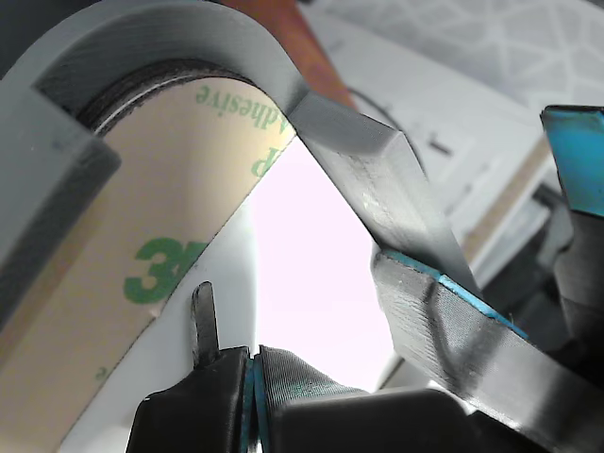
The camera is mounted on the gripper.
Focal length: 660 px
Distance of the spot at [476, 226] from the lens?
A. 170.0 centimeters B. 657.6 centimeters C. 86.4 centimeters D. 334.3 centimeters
A
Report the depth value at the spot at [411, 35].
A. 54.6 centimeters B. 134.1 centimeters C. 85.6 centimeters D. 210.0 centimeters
D
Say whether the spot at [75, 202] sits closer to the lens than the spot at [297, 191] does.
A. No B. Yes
B
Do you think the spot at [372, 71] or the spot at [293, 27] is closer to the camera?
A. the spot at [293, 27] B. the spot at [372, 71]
A
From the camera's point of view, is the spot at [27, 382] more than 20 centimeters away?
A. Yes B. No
B
